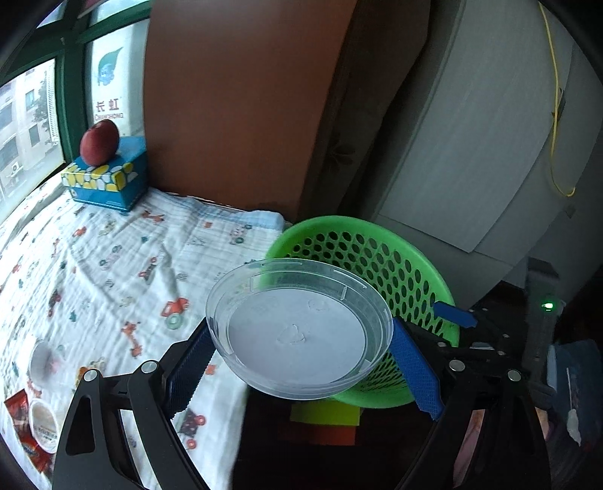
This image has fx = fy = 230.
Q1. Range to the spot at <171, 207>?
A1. approximately 358 mm

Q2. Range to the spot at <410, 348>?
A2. approximately 85 mm

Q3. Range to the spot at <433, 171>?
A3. approximately 475 mm

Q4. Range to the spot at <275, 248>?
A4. approximately 274 mm

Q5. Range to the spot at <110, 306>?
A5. approximately 226 mm

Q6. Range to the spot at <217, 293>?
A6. approximately 127 mm

